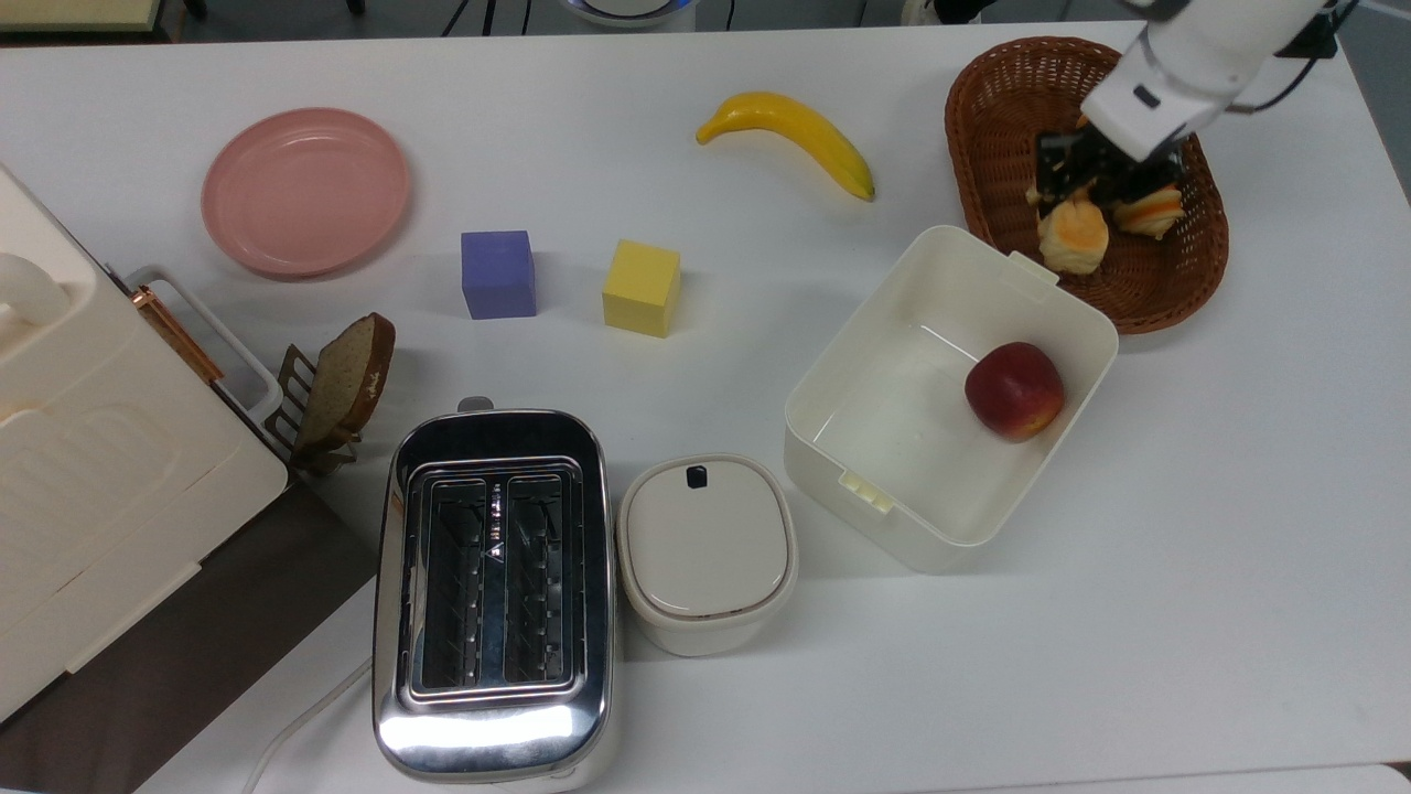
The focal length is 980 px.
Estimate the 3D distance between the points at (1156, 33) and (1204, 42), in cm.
4.2
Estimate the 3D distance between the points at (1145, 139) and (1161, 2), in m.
0.09
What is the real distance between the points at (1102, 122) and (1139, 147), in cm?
3.2
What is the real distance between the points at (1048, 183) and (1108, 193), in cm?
5.8
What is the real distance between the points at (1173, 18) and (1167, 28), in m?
0.01
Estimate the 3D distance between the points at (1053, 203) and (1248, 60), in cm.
23.7
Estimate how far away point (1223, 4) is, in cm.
65.8
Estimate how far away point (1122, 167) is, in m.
0.85
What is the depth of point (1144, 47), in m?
0.73
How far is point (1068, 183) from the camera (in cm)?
87.5
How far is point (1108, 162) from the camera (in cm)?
83.8
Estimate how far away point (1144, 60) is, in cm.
73.0
